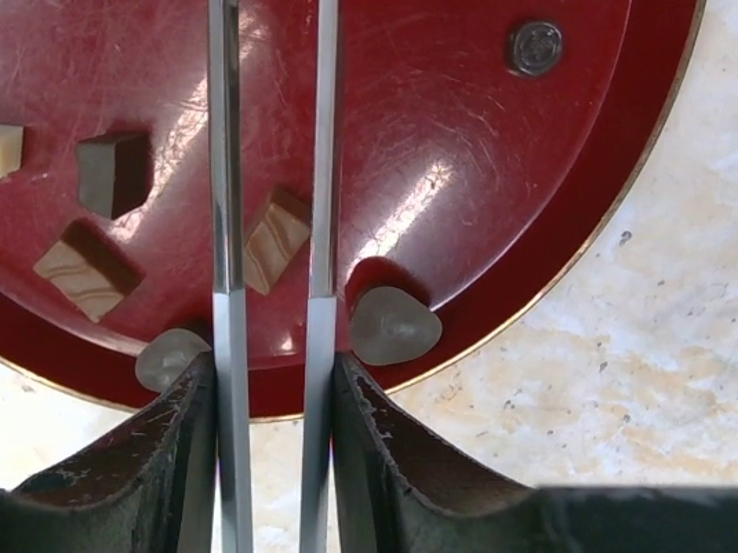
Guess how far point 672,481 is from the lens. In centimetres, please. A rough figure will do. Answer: 29 centimetres
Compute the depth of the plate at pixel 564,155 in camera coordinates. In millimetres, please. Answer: 226 millimetres
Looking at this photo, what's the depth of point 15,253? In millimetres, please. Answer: 222 millimetres
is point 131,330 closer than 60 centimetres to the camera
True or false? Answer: true
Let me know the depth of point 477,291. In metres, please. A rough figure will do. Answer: 0.24 metres
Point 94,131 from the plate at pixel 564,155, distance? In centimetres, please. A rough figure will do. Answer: 17 centimetres
